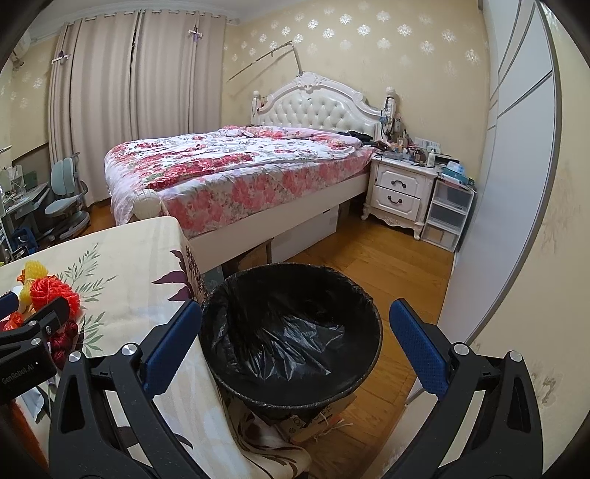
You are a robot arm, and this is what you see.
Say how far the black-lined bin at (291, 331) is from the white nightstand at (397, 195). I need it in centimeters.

154.4 centimeters

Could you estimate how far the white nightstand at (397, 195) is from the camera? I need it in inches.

64.1 inches

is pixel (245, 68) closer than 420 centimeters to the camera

Yes

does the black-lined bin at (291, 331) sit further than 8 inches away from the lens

Yes

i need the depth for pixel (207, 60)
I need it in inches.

91.2 inches

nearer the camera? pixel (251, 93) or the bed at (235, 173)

The bed at (235, 173)

